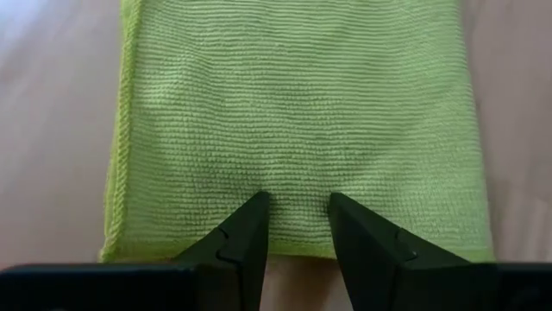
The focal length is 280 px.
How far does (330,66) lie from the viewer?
0.12 meters

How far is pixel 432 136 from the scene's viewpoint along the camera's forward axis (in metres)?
0.12

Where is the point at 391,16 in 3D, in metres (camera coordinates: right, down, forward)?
(0.051, -0.064, 0.125)

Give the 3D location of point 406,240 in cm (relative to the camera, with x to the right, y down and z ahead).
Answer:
(3.1, 2.0, 6.8)

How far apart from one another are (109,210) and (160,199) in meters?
0.02

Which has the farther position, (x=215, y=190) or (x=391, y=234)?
(x=215, y=190)

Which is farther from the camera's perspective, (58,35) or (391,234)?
(58,35)

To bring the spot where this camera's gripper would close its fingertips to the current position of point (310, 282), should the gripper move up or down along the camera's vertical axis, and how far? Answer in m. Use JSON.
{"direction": "down", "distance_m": 0.029}

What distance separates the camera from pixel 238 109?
111 millimetres

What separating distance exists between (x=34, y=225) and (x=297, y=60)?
0.12m

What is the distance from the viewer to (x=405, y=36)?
0.407ft

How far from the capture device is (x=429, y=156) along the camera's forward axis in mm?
113

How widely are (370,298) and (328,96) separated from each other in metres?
0.07

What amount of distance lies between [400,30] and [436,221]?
0.08m

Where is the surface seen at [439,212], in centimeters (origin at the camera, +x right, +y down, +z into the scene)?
(6.3, 2.1, 10.7)

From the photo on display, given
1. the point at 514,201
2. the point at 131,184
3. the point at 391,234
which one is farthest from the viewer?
the point at 514,201

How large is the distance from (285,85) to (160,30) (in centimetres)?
5.6

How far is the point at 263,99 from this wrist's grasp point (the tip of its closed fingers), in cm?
4.5

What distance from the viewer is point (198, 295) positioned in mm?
36

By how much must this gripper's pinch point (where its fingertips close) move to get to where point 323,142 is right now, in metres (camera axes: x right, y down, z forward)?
(0.008, -0.025, 0.001)

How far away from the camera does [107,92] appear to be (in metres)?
0.11

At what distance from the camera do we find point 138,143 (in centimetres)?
10.2

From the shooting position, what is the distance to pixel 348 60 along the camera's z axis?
4.71 inches

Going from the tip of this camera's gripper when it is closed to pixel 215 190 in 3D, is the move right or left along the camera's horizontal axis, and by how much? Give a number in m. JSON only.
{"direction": "left", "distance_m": 0.034}

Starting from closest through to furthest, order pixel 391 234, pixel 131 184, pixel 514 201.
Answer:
pixel 391 234 → pixel 131 184 → pixel 514 201
